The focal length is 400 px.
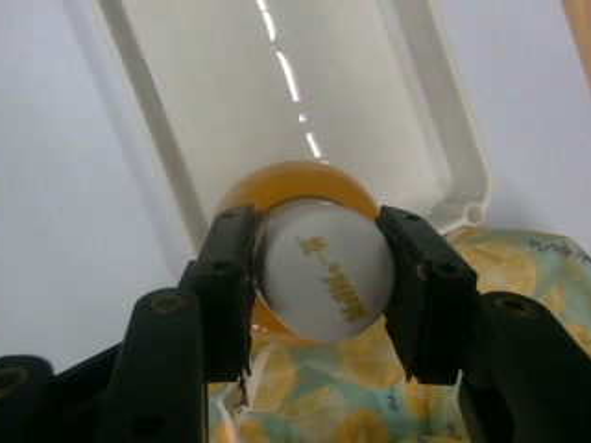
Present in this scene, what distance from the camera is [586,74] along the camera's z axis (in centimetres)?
37.1

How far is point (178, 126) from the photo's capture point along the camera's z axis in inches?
10.23

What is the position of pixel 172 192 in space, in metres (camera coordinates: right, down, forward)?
(-0.071, -0.016, 0.228)

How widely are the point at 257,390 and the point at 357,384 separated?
0.058 meters

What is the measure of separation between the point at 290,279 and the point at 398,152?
9.28 inches

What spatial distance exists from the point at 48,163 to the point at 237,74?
0.133 m

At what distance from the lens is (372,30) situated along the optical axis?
0.292 meters

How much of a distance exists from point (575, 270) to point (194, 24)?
0.290 metres

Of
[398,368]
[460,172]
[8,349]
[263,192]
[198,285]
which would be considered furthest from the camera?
[460,172]

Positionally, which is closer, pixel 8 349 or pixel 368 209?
pixel 368 209

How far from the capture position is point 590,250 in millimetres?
348

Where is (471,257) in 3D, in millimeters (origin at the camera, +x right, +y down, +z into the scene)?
(110, 23, 256)

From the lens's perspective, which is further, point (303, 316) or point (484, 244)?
point (484, 244)

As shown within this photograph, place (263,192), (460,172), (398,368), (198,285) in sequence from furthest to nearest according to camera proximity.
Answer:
1. (460,172)
2. (398,368)
3. (263,192)
4. (198,285)

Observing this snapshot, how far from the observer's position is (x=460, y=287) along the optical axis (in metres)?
0.076

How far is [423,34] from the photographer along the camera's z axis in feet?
0.929

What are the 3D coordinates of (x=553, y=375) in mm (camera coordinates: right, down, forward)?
(35, 21, 56)

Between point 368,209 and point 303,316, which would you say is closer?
point 303,316

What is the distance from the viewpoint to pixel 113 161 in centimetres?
25.0

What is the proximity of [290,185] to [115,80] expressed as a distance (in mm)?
187

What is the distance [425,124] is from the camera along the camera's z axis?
0.304m

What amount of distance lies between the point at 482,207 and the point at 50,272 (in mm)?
285

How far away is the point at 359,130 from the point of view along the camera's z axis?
29.1 cm
